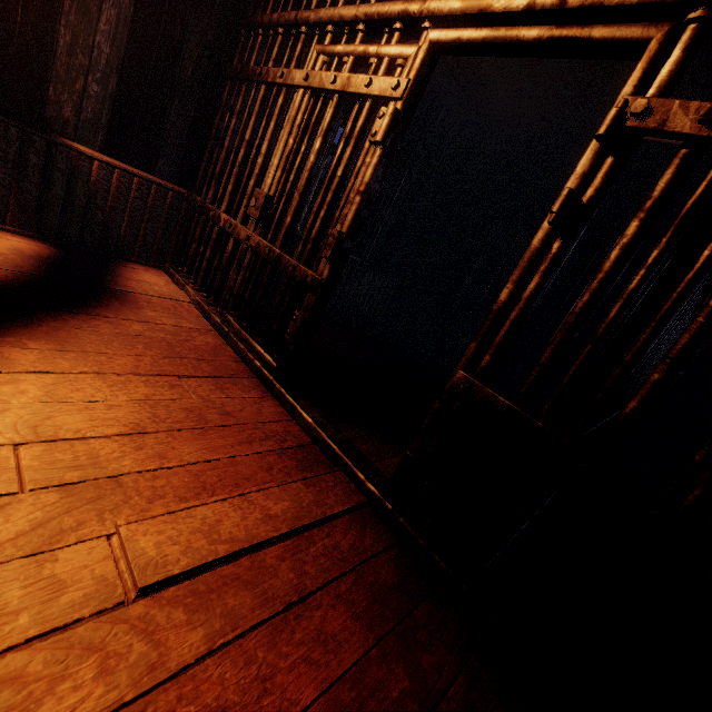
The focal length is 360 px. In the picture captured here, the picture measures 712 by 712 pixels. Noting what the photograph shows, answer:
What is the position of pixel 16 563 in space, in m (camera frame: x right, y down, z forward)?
(-0.95, 0.58, 0.99)

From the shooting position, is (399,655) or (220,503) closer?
(399,655)

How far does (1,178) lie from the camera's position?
276 centimetres

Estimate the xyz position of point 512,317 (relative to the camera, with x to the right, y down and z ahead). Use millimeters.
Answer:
(679, -167, 1546)

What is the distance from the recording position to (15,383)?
1558mm

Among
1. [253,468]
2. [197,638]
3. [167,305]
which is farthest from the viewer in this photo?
[167,305]

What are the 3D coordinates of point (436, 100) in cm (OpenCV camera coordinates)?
(116, -366, 511)

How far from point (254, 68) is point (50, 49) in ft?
4.74

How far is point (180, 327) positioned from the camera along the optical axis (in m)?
2.78

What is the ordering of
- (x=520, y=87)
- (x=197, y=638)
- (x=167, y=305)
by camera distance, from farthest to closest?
1. (x=520, y=87)
2. (x=167, y=305)
3. (x=197, y=638)

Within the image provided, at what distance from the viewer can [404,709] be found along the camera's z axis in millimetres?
1098

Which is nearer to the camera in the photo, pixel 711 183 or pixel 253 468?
pixel 711 183

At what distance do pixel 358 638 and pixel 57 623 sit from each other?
0.89 meters

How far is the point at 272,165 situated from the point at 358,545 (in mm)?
2684

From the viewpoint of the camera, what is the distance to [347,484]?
193 cm

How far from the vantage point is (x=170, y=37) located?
2.99 meters

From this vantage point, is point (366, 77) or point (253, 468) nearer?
point (253, 468)

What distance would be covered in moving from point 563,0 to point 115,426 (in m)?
2.60

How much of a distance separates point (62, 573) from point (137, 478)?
0.41 meters

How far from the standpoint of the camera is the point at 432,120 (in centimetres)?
524

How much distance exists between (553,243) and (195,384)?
2.03 m

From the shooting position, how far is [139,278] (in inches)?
131

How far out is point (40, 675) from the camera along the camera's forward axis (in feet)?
2.70
